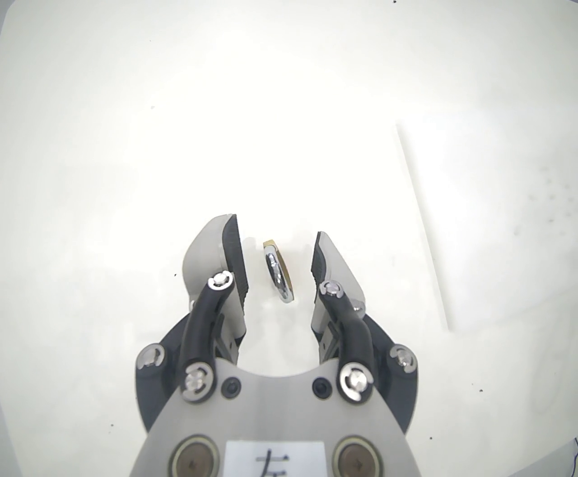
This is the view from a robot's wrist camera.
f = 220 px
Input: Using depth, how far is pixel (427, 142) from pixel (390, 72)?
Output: approximately 75 millimeters
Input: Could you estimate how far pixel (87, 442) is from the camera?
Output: approximately 168 millimeters
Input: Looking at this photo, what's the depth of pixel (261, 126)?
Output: approximately 185 millimeters
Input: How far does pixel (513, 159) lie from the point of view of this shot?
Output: approximately 200 millimeters
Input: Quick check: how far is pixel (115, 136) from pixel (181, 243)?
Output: approximately 109 millimeters
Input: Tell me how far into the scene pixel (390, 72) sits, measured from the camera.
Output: approximately 194 millimeters
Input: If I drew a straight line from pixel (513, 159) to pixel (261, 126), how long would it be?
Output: approximately 252 millimeters
